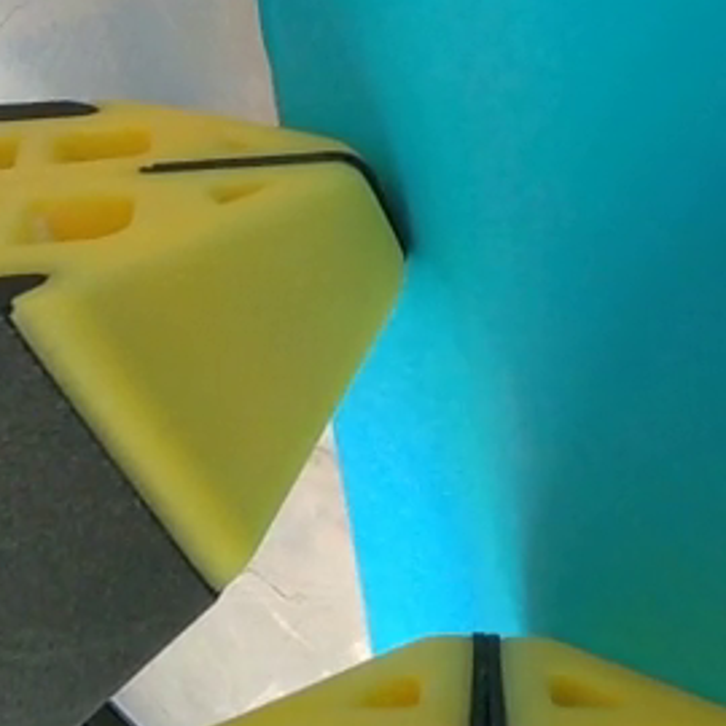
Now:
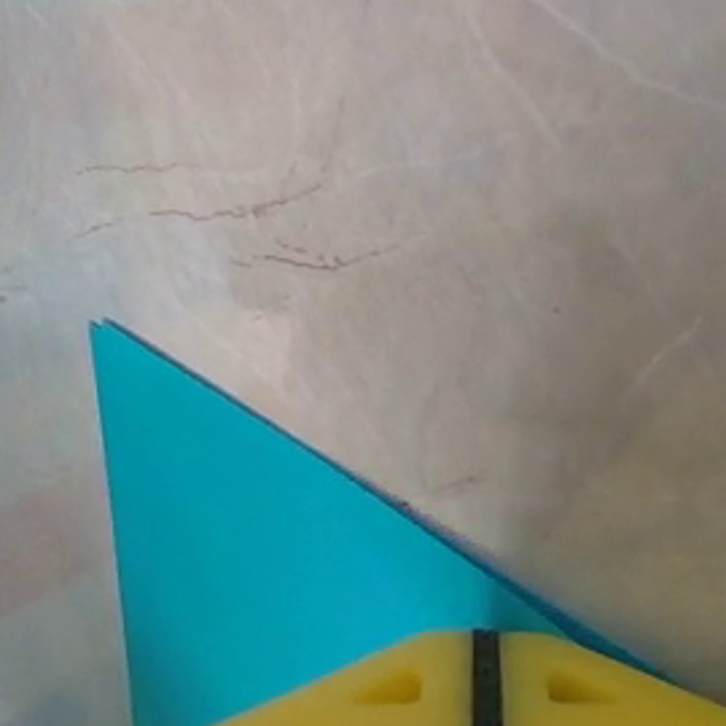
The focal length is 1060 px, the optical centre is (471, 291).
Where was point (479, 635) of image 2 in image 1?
on the gripper
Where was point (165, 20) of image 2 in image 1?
out of view
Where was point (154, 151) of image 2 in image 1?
out of view
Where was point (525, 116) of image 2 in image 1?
out of view
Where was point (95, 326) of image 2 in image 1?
out of view
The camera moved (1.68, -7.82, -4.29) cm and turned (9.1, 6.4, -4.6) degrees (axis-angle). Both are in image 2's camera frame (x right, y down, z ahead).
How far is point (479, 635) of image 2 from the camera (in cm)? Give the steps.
Match in image 1: it moves with the camera, so can't triangulate
Depth by eye ≈ 8.7 cm
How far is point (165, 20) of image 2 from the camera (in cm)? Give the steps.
Match in image 1: out of view, so can't triangulate
Depth by eye ≈ 10.1 cm
